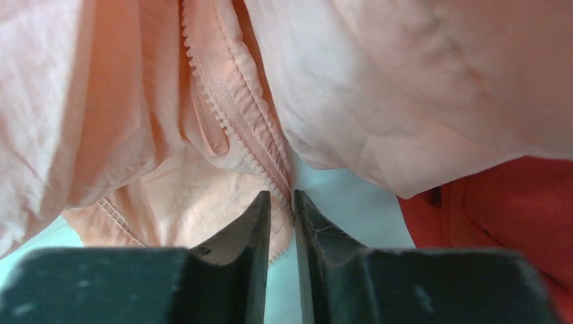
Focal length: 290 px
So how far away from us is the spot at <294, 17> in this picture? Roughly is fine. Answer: ~7cm
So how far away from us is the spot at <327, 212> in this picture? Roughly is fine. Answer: ~17cm
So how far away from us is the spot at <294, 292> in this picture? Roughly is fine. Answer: ~17cm
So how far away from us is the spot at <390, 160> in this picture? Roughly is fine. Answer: ~7cm
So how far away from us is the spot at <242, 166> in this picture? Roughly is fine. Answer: ~13cm
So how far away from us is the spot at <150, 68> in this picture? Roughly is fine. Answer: ~10cm
